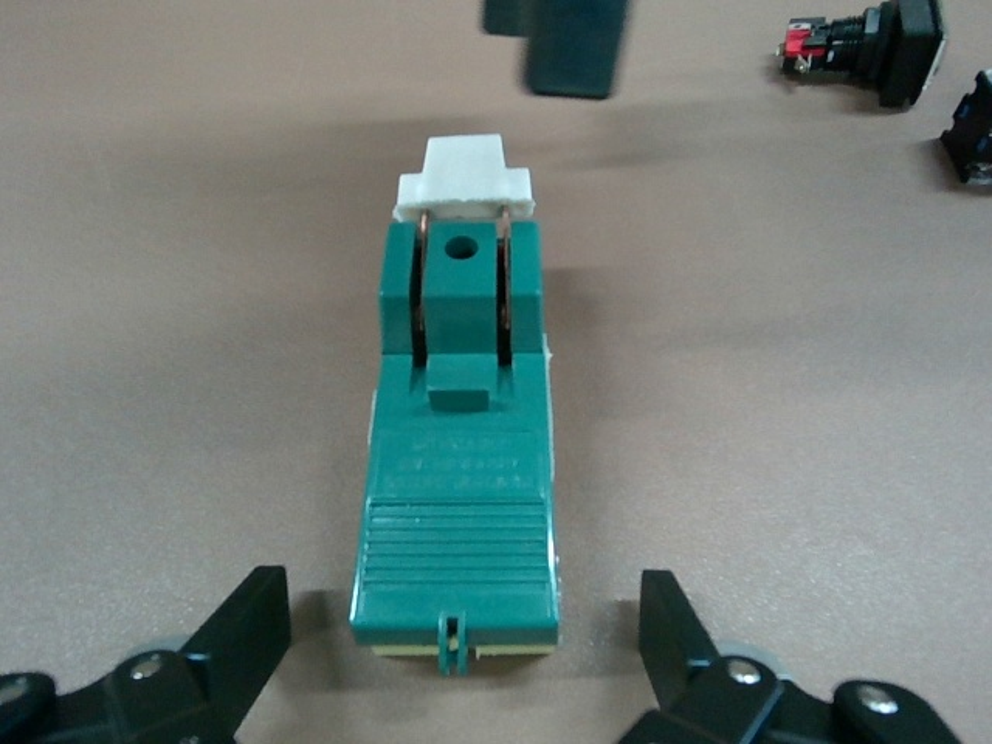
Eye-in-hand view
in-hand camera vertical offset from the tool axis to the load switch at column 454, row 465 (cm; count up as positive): 4.4
